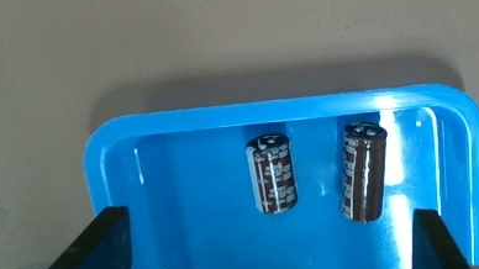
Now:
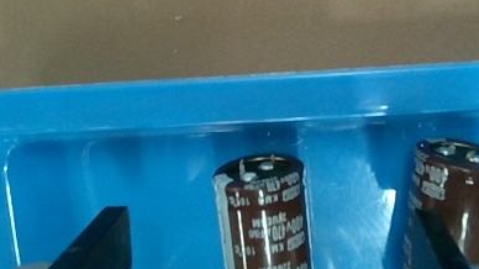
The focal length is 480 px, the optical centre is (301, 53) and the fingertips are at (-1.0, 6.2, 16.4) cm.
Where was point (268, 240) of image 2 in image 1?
[274, 176]
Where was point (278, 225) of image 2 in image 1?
[278, 169]
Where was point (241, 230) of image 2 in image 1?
[260, 172]
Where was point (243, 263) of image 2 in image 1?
[263, 187]
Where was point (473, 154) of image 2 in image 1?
[370, 131]
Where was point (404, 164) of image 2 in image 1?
[341, 136]
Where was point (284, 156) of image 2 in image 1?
[280, 134]
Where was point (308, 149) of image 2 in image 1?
[291, 131]
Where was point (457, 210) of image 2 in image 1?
[363, 158]
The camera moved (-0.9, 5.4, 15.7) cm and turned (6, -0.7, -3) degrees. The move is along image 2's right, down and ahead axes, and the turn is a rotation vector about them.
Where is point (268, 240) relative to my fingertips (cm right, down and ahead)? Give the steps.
Match in image 1: (274, 176)
Lens distortion: small, but the point shifts too little to triangulate reliably
Estimated depth ≈ 14.6 cm
Right of the camera = (x − centre x) × depth / focal length = (268 − 301) × 14.6 / 480 = -1.0 cm
Down from the camera = (y − centre y) × depth / focal length = (240 − 53) × 14.6 / 480 = 5.7 cm
From the fingertips = (right, down, depth) − fingertips = (-1.0, 5.7, 14.6) − (-1.0, 6.2, 16.4) = (0.0, -0.5, -1.8) cm
Between the fingers? yes
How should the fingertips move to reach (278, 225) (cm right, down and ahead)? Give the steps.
Match in image 1: (278, 169)
Lens distortion: small
Without the rotation = (278, 169) rotated by (-6, 0.7, 3) degrees = (276, 222)
Disparity in y = 222 − 225 = -3 px, too small to triangulate
Estimated depth ≈ 14.7 cm
Right of the camera = (x − centre x) × depth / focal length = (278 − 301) × 14.7 / 480 = -0.7 cm
Down from the camera = (y − centre y) × depth / focal length = (225 − 53) × 14.7 / 480 = 5.3 cm
From the fingertips = (right, down, depth) − fingertips = (-0.7, 5.3, 14.7) − (-1.0, 6.2, 16.4) = (0.3, -0.9, -1.7) cm
Between the fingers? maybe
